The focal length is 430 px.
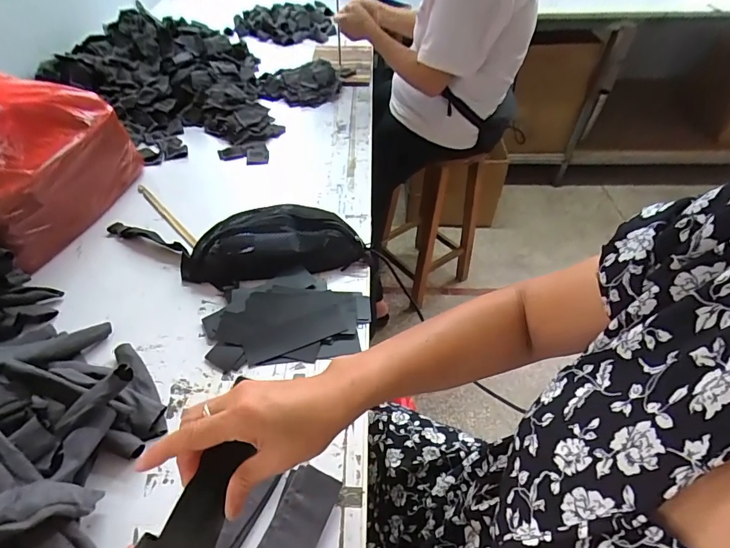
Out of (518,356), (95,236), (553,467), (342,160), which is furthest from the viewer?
(342,160)

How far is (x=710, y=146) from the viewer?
220.4 centimetres

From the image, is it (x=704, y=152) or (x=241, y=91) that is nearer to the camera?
(x=241, y=91)

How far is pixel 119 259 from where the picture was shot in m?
0.744

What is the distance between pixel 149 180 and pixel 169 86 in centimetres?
28.5

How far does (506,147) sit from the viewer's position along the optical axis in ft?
5.846

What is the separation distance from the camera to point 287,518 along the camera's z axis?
0.431 metres

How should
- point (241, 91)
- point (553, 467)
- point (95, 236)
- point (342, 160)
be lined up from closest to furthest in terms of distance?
point (553, 467)
point (95, 236)
point (342, 160)
point (241, 91)

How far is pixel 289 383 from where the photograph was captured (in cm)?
32.5

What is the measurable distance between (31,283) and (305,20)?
117.9 centimetres

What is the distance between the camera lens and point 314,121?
1142 millimetres

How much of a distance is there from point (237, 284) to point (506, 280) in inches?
56.18

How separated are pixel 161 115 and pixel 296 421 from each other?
1003 mm

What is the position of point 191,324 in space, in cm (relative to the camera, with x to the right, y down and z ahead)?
(-26.7, 7.9, 64.1)

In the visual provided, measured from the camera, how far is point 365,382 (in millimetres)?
338

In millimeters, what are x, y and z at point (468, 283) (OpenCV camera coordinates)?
(413, 46, 1783)

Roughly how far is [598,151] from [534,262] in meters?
0.687

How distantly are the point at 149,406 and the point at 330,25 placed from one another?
1.464 meters

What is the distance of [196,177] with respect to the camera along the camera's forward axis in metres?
1.010

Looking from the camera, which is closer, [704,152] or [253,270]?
[253,270]

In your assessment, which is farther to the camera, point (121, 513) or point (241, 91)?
point (241, 91)

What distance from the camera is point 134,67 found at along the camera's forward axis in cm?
107.6

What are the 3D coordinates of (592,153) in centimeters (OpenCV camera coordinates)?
(105.9, -55.2, 213.9)
